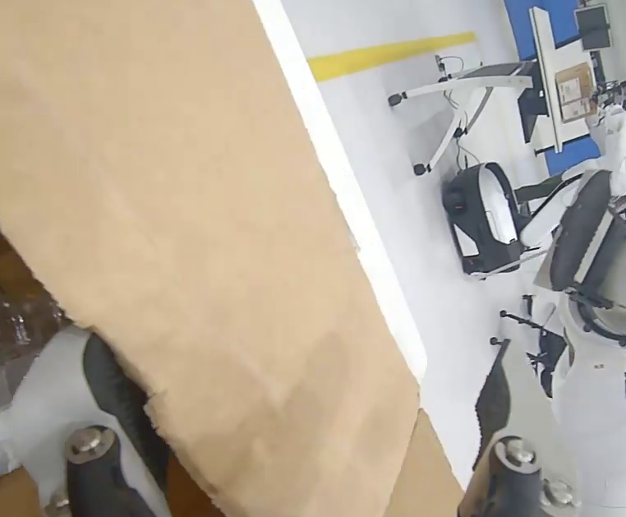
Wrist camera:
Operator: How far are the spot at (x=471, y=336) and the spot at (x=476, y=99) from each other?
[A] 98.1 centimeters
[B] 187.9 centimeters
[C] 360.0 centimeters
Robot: [B] 187.9 centimeters
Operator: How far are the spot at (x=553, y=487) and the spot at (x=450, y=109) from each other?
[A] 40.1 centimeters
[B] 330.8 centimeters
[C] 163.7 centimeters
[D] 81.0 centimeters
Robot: [B] 330.8 centimeters
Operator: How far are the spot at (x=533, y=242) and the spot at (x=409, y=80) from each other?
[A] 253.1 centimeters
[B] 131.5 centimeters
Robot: [B] 131.5 centimeters
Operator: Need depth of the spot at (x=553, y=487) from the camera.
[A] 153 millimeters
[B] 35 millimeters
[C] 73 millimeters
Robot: [C] 73 millimeters
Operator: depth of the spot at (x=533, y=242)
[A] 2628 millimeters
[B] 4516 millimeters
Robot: [A] 2628 millimeters
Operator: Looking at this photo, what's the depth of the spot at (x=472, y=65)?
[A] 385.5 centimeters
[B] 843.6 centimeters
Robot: [A] 385.5 centimeters
